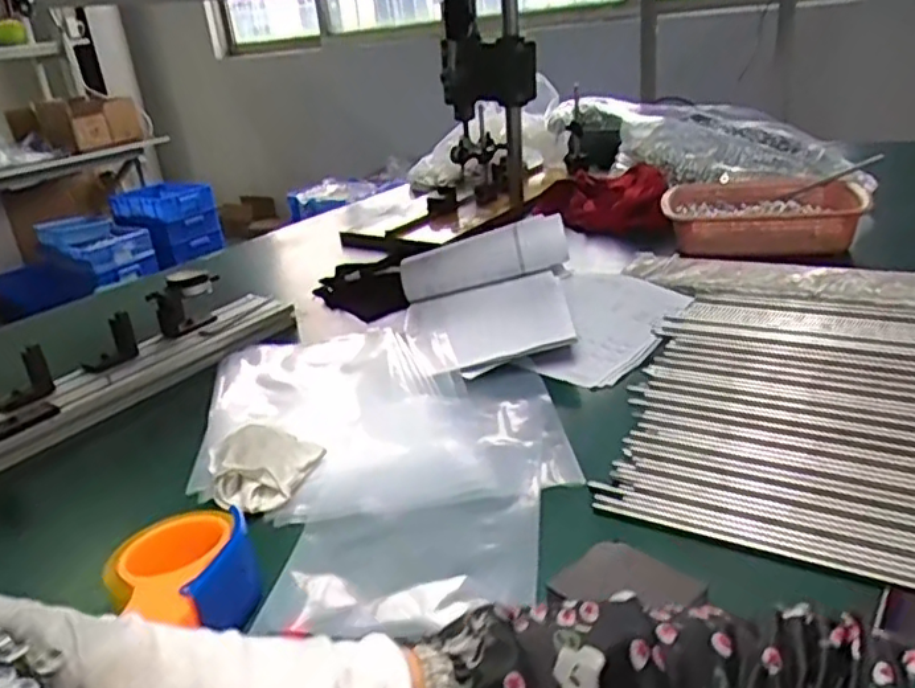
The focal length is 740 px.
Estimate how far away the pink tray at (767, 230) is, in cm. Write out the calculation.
Endpoints: (661, 207), (871, 207)
Physical size ≈ 34.5 cm
Apparent size = 871 − 661 = 210 px
Depth = focal length × physical size / apparent size = 740 × 34.5 / 210 = 121.6 cm
